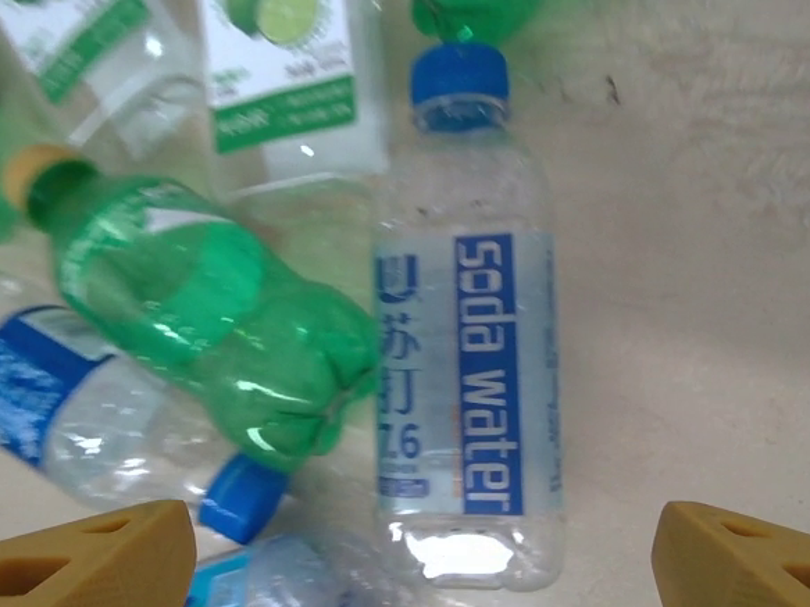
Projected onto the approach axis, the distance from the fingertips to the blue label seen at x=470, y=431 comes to 4.9 cm.
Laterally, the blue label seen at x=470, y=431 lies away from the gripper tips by 1.2 cm right.
